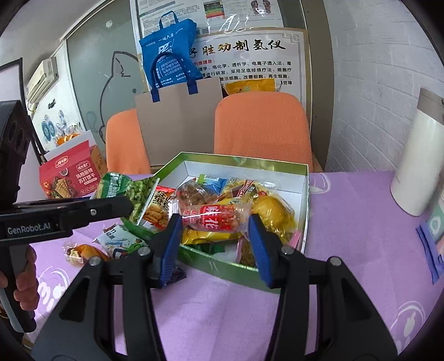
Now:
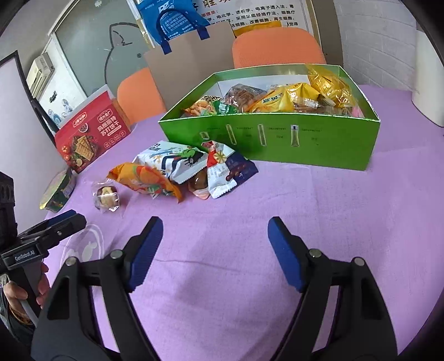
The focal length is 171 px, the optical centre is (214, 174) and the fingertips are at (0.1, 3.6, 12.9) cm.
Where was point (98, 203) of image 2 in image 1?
[68, 258]
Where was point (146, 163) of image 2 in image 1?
[102, 247]
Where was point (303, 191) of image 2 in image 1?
[214, 304]
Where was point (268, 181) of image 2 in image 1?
[190, 288]
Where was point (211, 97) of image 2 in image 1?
[163, 195]
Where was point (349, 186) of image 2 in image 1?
[258, 309]
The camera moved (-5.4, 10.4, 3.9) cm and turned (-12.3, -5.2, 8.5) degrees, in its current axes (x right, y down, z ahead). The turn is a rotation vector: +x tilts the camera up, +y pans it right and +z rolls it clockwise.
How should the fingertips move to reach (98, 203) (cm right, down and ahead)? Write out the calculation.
Same point in image 1: (68, 258)
Lens distortion: too large to triangulate
Estimated depth ≈ 21.8 cm
Right of the camera ≈ -17.9 cm
Down from the camera ≈ 4.5 cm
From the fingertips = (right, down, depth) − fingertips = (-17.9, 4.5, 21.8) − (0.1, 3.6, 12.9) = (-18.0, 0.9, 8.9) cm
Between the fingers? no
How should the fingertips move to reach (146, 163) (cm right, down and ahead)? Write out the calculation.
Same point in image 1: (102, 247)
Lens distortion: too large to triangulate
Estimated depth ≈ 20.8 cm
Right of the camera ≈ -8.7 cm
Down from the camera ≈ -1.5 cm
From the fingertips = (right, down, depth) − fingertips = (-8.7, -1.5, 20.8) − (0.1, 3.6, 12.9) = (-8.8, -5.1, 7.9) cm
Between the fingers? no
